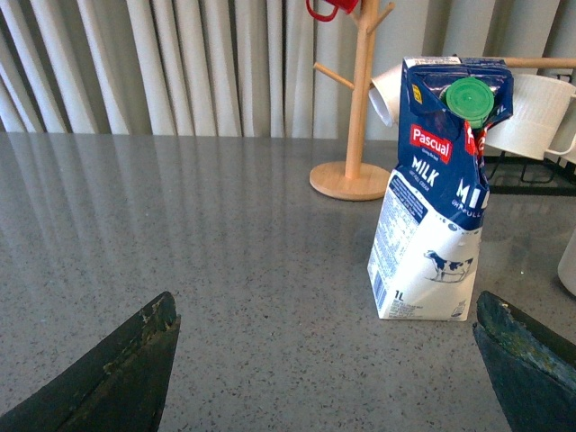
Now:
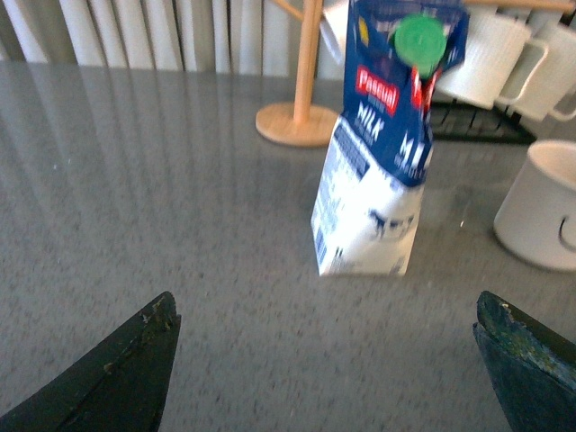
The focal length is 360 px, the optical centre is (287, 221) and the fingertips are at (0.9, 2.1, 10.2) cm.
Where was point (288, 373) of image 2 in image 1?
[354, 414]
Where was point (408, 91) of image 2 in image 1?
[461, 142]
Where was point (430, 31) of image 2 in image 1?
[478, 89]
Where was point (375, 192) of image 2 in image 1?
[434, 234]
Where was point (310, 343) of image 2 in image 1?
[373, 385]
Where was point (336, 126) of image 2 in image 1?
[391, 178]
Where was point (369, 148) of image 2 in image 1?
[425, 195]
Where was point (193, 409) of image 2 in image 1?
out of view
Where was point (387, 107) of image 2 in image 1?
[441, 157]
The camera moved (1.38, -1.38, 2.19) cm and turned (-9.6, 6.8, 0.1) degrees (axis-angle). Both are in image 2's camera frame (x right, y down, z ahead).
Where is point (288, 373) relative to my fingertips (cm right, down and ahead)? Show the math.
Match in image 1: (354, 414)
Lens distortion: small
With the camera's turn undone = (354, 414) rotated by (9.6, -6.8, -0.1) degrees = (308, 340)
Disparity in y = 340 - 373 = -33 px
Pixels from centre = 340 - 221 = 119 px
Depth = (focal length × move down - pixels from centre × move ahead) / disparity = (360 × (-1.38) - 119 × 2.19) / (-33) = (-496.8 - 260.61) / (-33) = -757.41 / (-33) = 23.0 cm
Right of the camera = (x - centre x) × depth / focal length = (288 - 287) × 23.0 / 360 = 0.1 cm
Down from the camera = (y - centre y) × depth / focal length = (373 - 221) × 23.0 / 360 = 9.7 cm
Offset = (right, down, depth) - fingertips = (0.1, 9.7, 23.0) - (0.9, 2.1, 10.2) = (-0.8, 7.6, 12.8) cm
Between the fingers? no
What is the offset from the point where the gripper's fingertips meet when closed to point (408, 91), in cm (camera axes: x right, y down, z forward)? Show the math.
Match in image 1: (461, 142)
Lens distortion: small, but the parallax is too slight for a reliable depth
Estimated depth ≈ 19.3 cm
Right of the camera = (x - centre x) × depth / focal length = (408 - 287) × 19.3 / 360 = 6.5 cm
Down from the camera = (y - centre y) × depth / focal length = (91 - 221) × 19.3 / 360 = -7.0 cm
Offset = (right, down, depth) - fingertips = (6.5, -7.0, 19.3) - (0.9, 2.1, 10.2) = (5.6, -9.1, 9.1) cm
Between the fingers? no
